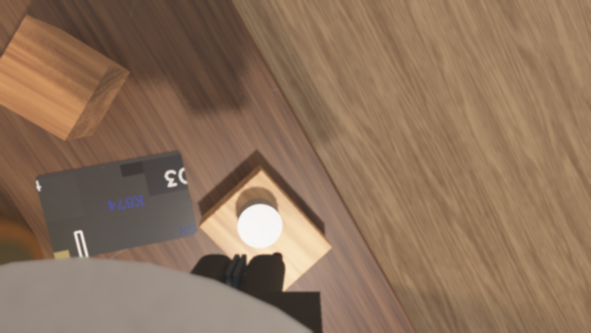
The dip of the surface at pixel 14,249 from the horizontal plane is 89°.
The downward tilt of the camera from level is 80°.
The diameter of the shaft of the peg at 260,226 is 2.4 centimeters.
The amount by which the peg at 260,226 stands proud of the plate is 1.7 centimeters.
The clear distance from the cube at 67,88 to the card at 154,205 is 1.8 centimeters.
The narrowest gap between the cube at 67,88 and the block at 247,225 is 8.1 centimeters.
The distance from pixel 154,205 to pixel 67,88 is 8.7 centimeters.
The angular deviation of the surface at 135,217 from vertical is 90°.
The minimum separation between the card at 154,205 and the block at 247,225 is 0.4 centimeters.
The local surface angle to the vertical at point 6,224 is 4°.
